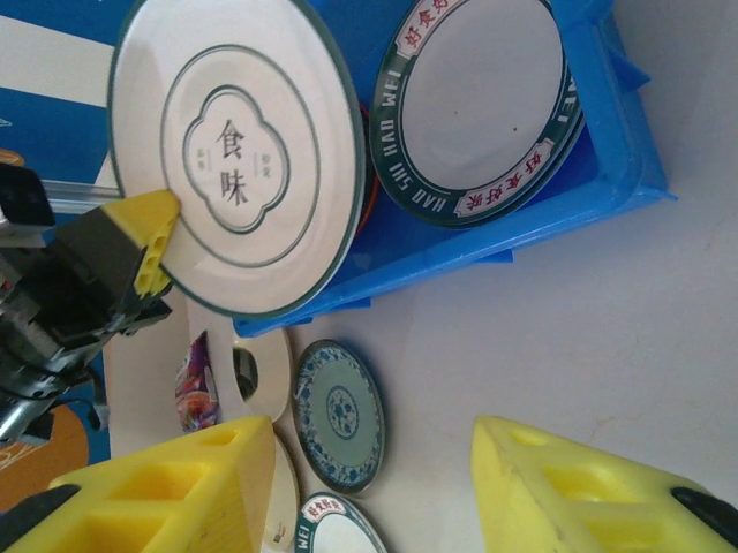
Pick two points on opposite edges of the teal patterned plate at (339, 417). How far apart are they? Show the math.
Actual span ≈ 14.9 cm
Edges: (323, 340), (354, 492)
Span in pixels = √((354 − 323)² + (492 − 340)²) = 155 px
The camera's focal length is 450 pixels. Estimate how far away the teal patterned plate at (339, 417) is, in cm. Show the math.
Depth = focal length × actual span ÷ span in pixels = 450 × 14.9 ÷ 155 = 43.3 cm
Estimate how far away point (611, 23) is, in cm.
24.6
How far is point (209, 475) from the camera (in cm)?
6.7
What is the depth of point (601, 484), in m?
0.070
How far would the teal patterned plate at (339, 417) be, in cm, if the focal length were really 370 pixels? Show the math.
Depth = focal length × actual span ÷ span in pixels = 370 × 14.9 ÷ 155 = 35.6 cm
